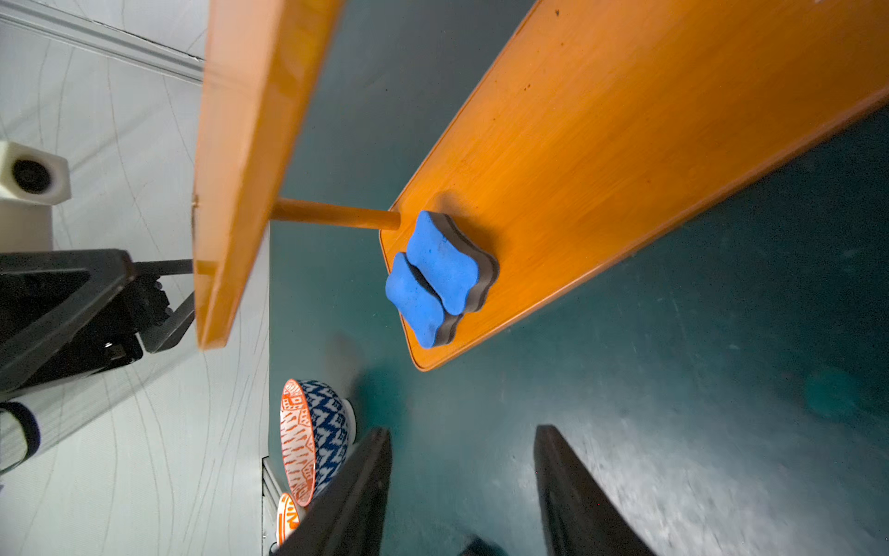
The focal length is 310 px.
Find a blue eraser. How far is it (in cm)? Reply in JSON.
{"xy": [409, 290], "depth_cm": 21.9}
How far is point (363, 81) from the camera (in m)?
0.344
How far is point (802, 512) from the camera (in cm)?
10.6
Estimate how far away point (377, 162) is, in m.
0.319
